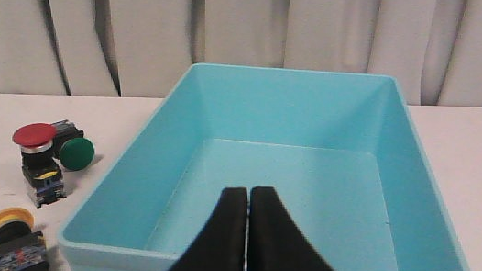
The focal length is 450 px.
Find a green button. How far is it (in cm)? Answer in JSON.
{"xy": [76, 153], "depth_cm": 50.8}
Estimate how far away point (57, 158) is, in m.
0.529
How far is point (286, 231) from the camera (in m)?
0.089
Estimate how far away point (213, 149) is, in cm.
55.0
